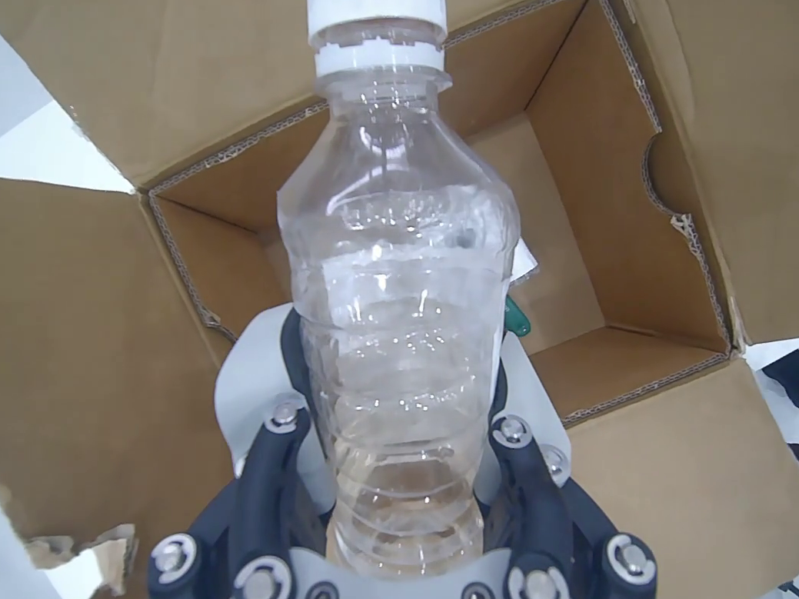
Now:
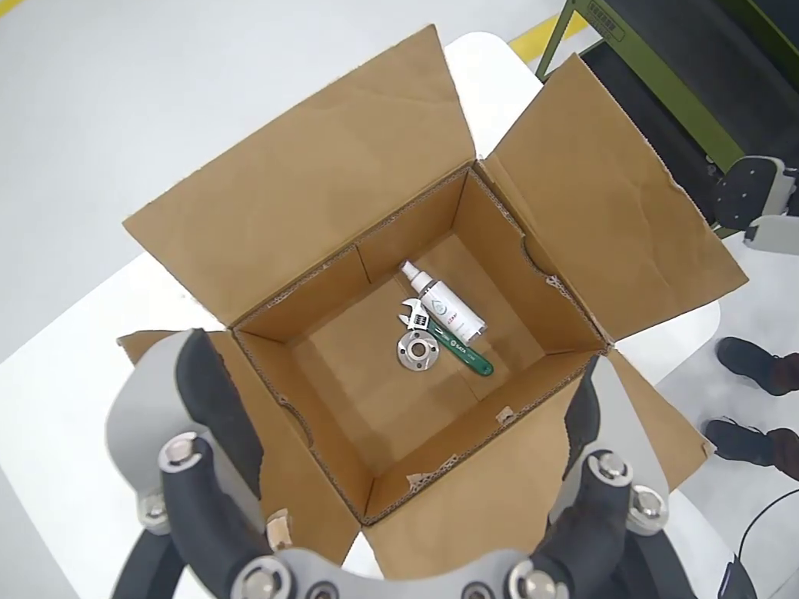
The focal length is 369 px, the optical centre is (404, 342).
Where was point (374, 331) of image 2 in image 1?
hidden
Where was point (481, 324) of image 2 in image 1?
[532, 264]
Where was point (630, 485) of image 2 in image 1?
on the gripper
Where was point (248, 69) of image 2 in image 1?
out of view
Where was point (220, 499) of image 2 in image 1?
on the gripper
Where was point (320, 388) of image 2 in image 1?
hidden
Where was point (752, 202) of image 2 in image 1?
out of view
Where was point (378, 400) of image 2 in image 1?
hidden
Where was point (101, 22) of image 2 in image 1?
out of view
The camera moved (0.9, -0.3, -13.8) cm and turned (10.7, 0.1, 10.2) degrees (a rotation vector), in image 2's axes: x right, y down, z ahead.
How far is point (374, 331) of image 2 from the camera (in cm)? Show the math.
Match in image 1: hidden, so can't triangulate
Depth by eye ~ 52.1 cm
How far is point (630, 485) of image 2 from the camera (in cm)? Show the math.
Match in image 1: it moves with the camera, so can't triangulate
Depth by eye ~ 8.1 cm
